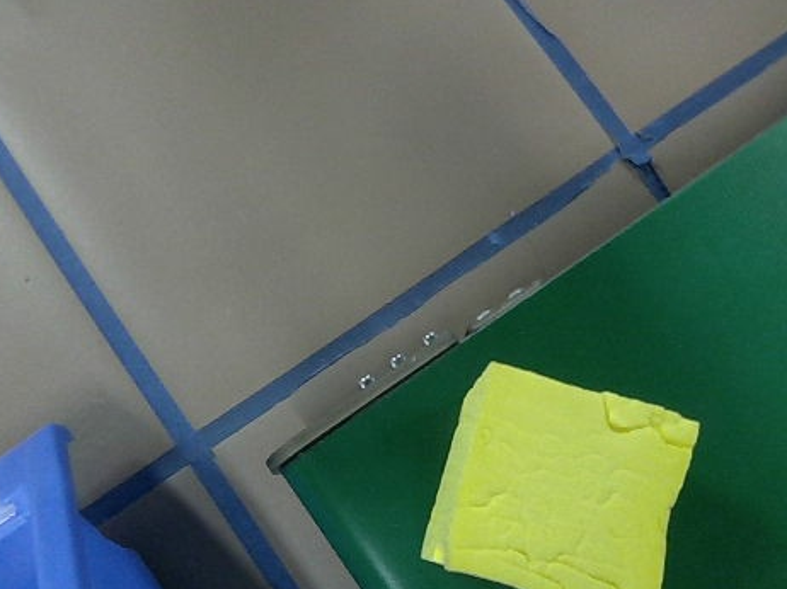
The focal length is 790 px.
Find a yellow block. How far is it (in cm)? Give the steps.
Location: (562, 477)
Edges: (448, 459), (666, 522)
Size in the image = sqrt((666 - 448)**2 + (522 - 459)**2) = 227 px
Physical size ~ 6.7 cm
Distance = focal length * physical size / size in the image = 790 * 6.7 / 227 = 23.3 cm
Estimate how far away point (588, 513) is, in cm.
23.2
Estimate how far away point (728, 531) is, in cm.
27.1
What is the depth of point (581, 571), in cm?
23.0
